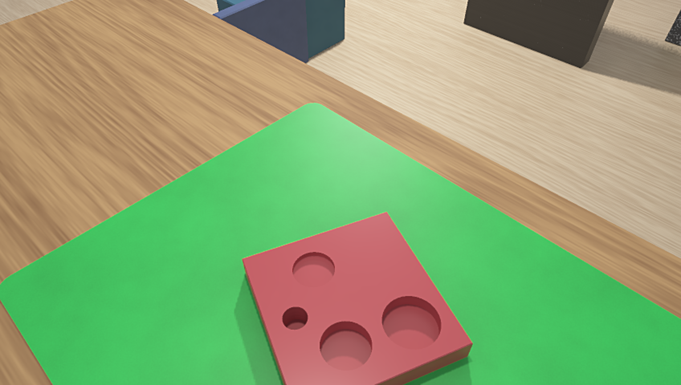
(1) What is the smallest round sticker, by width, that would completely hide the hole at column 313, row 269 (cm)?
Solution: 2.7 centimetres.
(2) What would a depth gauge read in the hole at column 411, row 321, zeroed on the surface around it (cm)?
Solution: 0.9 centimetres.
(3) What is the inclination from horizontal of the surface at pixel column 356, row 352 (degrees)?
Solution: 0°.
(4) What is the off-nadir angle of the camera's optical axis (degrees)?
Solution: 44°.
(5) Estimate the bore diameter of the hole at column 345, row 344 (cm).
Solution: 2.9 centimetres.
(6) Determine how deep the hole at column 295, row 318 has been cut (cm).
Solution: 1.5 centimetres.
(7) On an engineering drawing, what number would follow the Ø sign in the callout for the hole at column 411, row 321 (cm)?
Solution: 3.4 centimetres.
